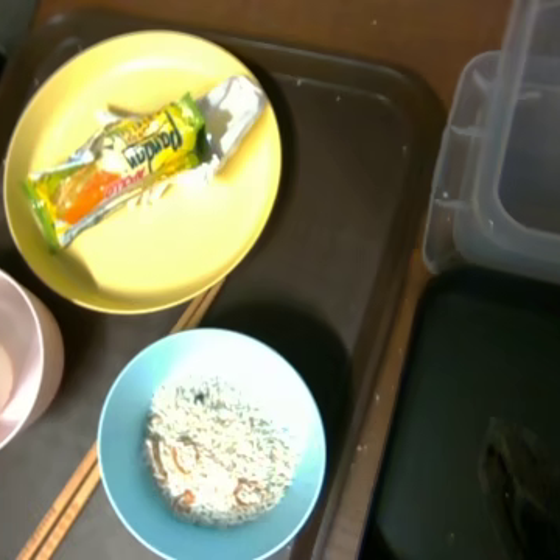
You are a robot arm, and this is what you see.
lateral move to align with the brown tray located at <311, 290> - right by 5.3 centimetres
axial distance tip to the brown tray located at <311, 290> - 20.3 centimetres
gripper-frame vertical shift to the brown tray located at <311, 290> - down by 6.2 centimetres
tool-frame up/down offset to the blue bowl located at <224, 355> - down by 8.9 centimetres
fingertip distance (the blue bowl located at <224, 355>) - 19.4 centimetres
